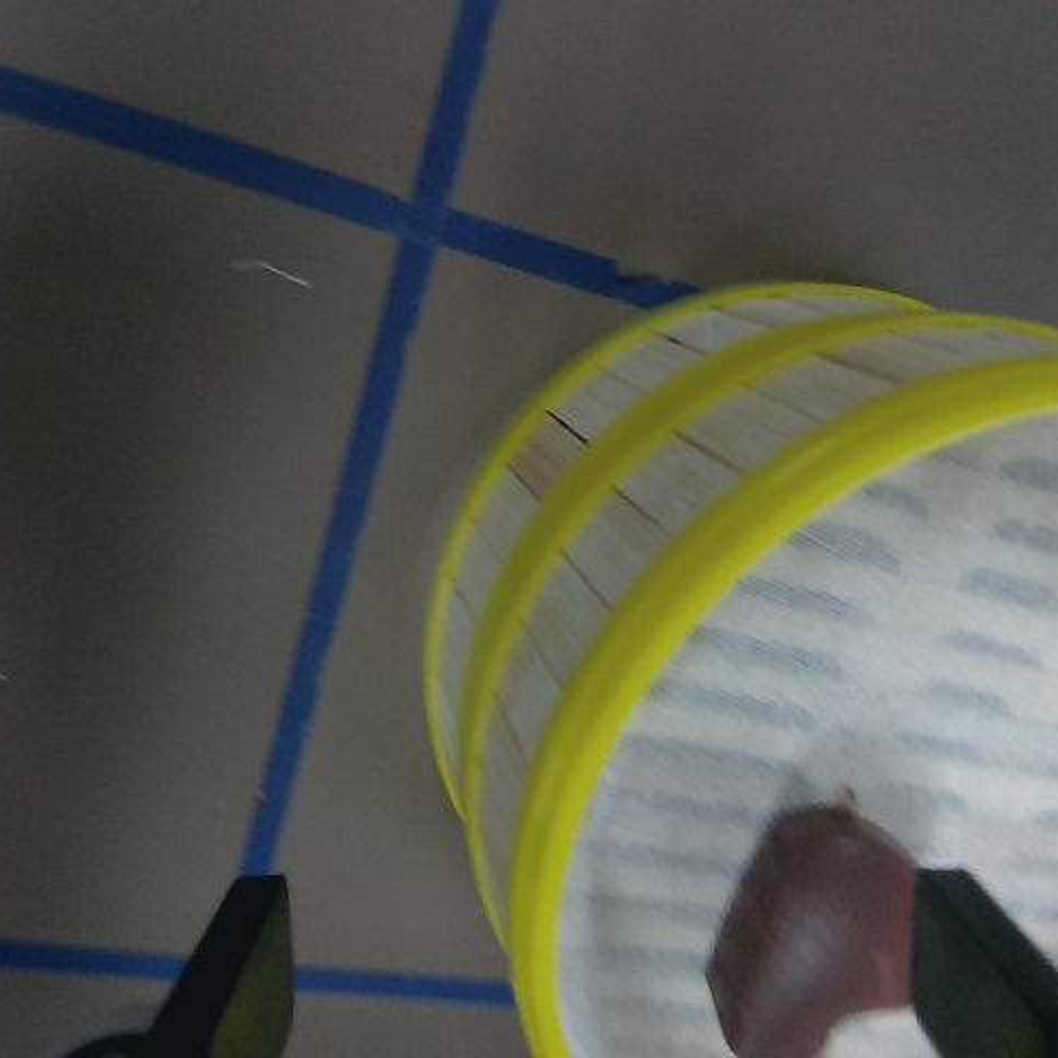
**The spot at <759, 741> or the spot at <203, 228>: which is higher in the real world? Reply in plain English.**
Of the spot at <759, 741> and the spot at <203, 228>, the spot at <759, 741> is higher.

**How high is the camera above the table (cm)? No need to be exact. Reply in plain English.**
The camera is 28 cm above the table.

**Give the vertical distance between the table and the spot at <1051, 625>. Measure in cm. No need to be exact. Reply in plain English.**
The spot at <1051, 625> is 8 cm above the table.

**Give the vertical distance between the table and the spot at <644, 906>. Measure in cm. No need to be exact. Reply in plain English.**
Measured up from the table, the spot at <644, 906> is at 9 cm.

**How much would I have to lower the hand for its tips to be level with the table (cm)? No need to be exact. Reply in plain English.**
To bring its tips level with the table, the hand must descend 15 cm.

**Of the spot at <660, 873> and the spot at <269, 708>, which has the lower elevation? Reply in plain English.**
Of the spot at <660, 873> and the spot at <269, 708>, the spot at <269, 708> is lower.

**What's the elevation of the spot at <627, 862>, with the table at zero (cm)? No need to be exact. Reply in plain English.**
Relative to the table, the height of the spot at <627, 862> is 9 cm.

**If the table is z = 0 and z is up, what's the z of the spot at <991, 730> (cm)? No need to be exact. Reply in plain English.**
Relative to the table, the height of the spot at <991, 730> is 8 cm.

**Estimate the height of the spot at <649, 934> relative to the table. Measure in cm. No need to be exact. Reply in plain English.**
The spot at <649, 934> is 9 cm above the table.

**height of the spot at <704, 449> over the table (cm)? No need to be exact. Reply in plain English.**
Relative to the table, the height of the spot at <704, 449> is 9 cm.

